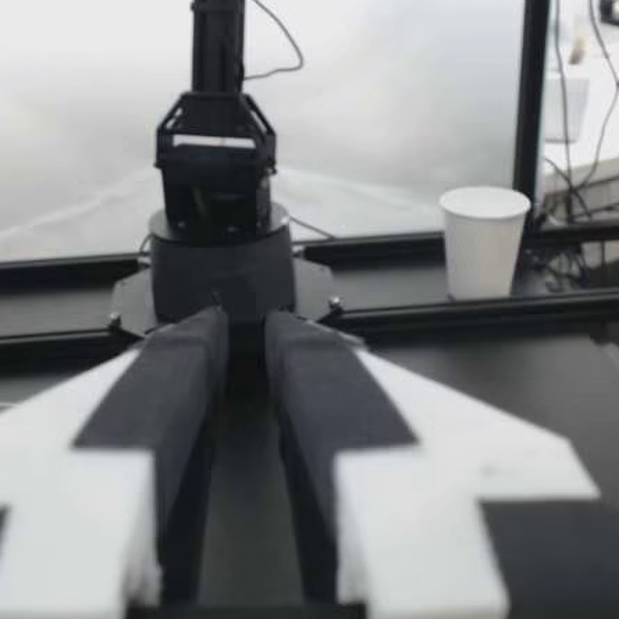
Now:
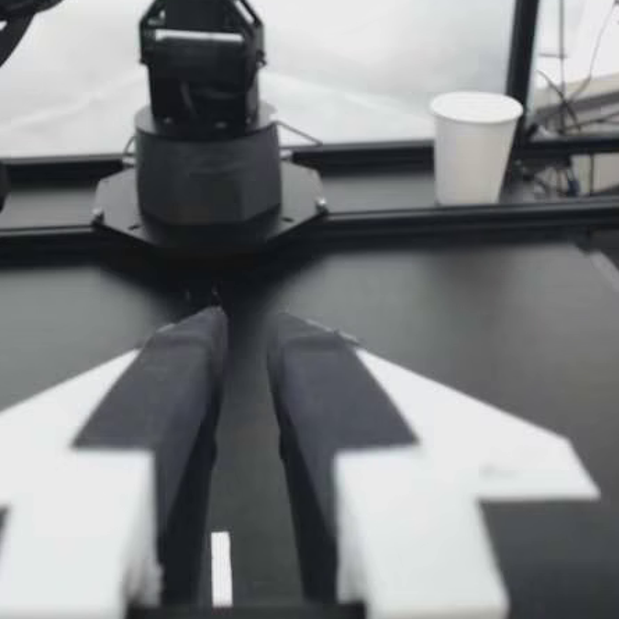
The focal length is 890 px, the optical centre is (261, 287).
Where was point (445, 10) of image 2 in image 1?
[451, 104]
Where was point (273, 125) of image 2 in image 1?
[284, 228]
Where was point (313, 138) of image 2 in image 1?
[325, 232]
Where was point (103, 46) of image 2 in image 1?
[117, 146]
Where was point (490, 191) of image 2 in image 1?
[502, 284]
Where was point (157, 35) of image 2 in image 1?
[173, 141]
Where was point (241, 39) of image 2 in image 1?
[253, 145]
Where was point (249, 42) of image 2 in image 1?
[261, 148]
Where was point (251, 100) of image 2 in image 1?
[261, 205]
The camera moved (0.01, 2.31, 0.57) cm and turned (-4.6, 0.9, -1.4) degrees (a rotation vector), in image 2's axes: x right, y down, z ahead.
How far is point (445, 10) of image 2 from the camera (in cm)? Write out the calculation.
Match in image 1: (451, 104)
Lens distortion: small
Corrected for the turn = (451, 104) rotated by (4.6, -0.9, 1.4) degrees = (445, 34)
Shift in y = 34 - 10 = 24 px
Pixels from centre = 34 - 287 = -253 px
Depth = (focal length · move down - pixels from centre · move ahead) / shift = (890 · 2.31 - (-253) · 0.57) / 24 = (2055.9 - (-144.21)) / 24 = 2200.11 / 24 = 91.7 cm
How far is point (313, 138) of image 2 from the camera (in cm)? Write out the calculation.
Match in image 1: (325, 232)
Lens distortion: small
Corrected for the turn = (325, 232) rotated by (4.6, -0.9, 1.4) degrees = (314, 161)
Shift in y = 161 - 138 = 23 px
Pixels from centre = 161 - 287 = -126 px
Depth = (focal length · move down - pixels from centre · move ahead) / shift = (890 · 2.31 - (-126) · 0.57) / 23 = (2055.9 - (-71.82)) / 23 = 2127.72 / 23 = 92.5 cm
